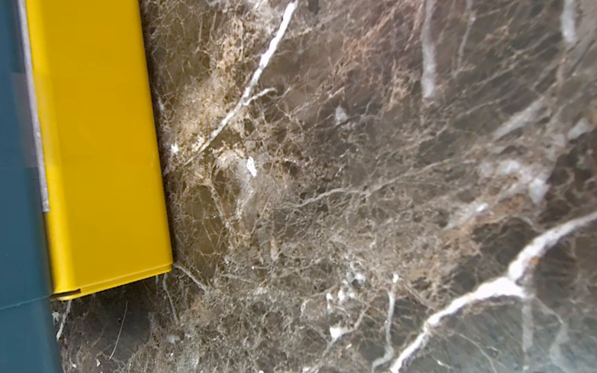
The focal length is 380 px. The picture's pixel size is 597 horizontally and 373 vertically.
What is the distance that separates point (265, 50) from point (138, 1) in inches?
5.46

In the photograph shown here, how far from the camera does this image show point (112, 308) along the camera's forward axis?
1.143 ft

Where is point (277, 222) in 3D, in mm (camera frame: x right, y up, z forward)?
(-11, -19, 222)

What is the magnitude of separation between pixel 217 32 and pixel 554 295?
0.22 meters

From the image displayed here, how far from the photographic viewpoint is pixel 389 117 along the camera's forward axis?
0.17 m

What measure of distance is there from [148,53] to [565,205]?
0.28 meters

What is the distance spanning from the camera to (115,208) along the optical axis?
0.801ft

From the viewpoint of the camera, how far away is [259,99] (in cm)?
22.5

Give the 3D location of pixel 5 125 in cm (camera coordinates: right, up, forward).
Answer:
(-15.3, 3.0, 21.2)

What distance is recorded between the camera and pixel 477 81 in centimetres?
14.9

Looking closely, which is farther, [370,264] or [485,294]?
[370,264]

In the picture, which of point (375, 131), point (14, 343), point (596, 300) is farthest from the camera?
point (14, 343)

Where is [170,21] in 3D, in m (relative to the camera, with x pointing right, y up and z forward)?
(-0.088, 0.107, 0.273)

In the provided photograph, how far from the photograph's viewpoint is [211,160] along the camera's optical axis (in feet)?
0.83

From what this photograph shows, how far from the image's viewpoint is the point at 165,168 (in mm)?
287

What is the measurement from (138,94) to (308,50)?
0.449 feet

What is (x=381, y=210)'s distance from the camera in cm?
18.0

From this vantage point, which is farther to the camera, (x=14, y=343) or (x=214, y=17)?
(x=214, y=17)

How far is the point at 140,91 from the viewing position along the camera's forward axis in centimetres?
27.5

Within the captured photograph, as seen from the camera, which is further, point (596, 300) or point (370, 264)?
point (370, 264)

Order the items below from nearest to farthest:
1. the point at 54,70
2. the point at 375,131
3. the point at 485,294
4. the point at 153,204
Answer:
1. the point at 485,294
2. the point at 375,131
3. the point at 54,70
4. the point at 153,204

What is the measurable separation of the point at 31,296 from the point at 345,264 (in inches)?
6.41

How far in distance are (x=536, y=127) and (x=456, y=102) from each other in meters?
0.03
